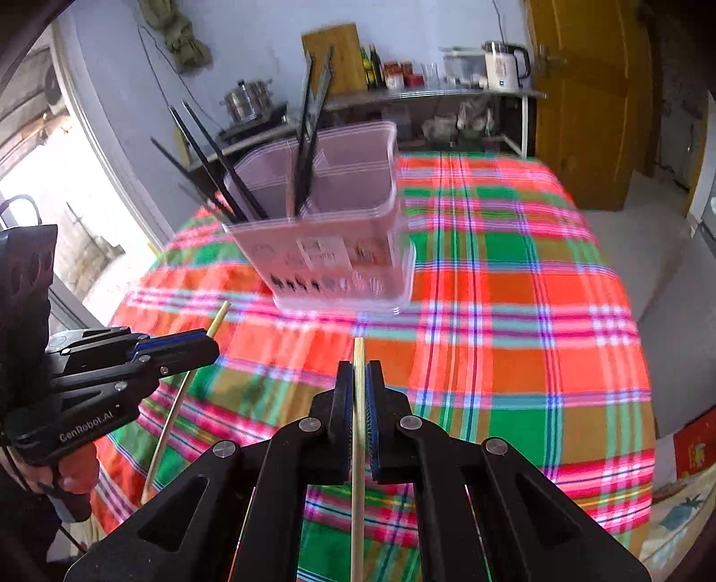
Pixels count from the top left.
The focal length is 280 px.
Q: Work out how far the surface at (138,194) is from the surface at (428,329). A rough figure will do.
A: ~146 cm
Q: Which one is less deep in the scene, the surface at (139,214) or the surface at (292,84)?
A: the surface at (139,214)
Q: Which lies at the greater depth: the surface at (245,481) or the surface at (428,329)?
A: the surface at (428,329)
Q: How far back from the surface at (138,194) is the surface at (180,194) along the optical axis? A rough figure will do.
A: ~22 cm
